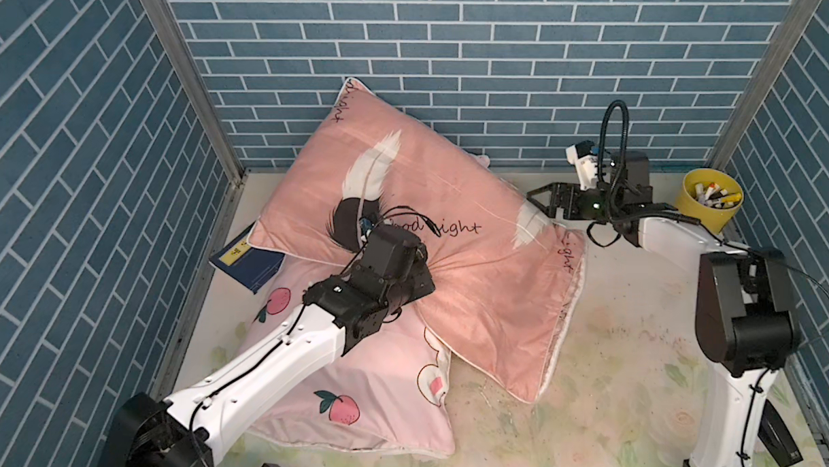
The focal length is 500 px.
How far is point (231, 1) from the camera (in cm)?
93.7
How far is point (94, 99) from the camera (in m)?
0.784
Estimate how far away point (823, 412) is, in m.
0.913
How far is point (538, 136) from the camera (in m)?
1.203
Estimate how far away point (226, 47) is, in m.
1.013
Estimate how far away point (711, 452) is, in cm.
64.3
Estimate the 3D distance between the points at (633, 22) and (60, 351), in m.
1.100
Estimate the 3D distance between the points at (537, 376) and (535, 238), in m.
0.254
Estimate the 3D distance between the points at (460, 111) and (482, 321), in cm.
51.0
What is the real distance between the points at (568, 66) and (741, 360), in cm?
68.0
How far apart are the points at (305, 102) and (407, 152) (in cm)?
30.1
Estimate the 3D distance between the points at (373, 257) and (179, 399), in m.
0.257
